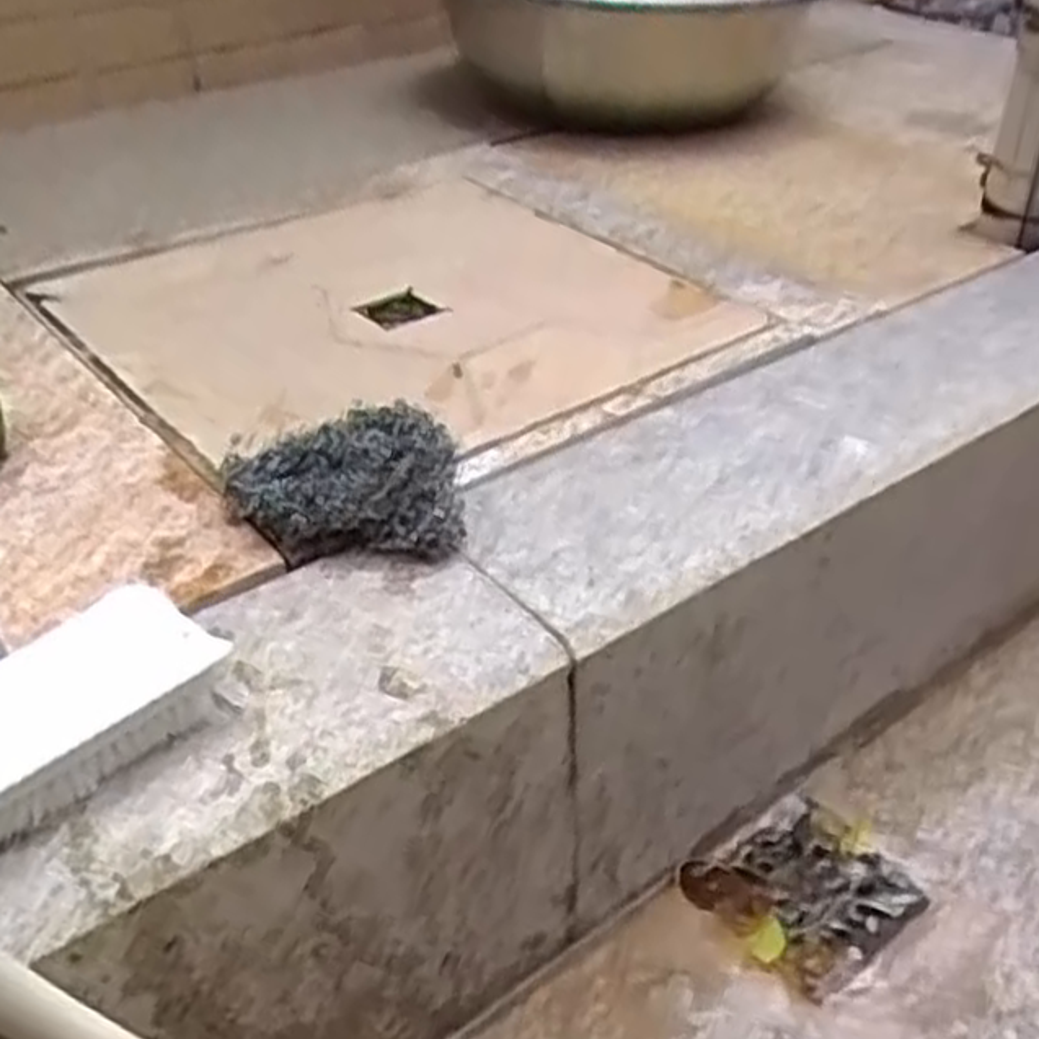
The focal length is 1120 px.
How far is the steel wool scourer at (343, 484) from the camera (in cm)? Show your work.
Endpoints: (221, 484), (459, 484)
Physical span ≈ 10.6 cm
Span in pixels = 459 - 221 = 238 px
Depth = focal length × physical span / span in pixels = 1120 × 10.6 / 238 = 49.9 cm
